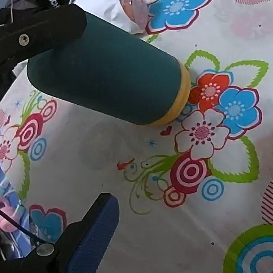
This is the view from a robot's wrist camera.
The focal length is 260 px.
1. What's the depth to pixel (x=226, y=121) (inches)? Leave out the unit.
7.4
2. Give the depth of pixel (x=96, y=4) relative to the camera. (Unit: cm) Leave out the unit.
25.2
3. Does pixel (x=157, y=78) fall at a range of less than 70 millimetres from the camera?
No
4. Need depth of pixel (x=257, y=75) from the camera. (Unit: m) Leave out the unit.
0.191
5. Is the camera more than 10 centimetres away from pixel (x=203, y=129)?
Yes
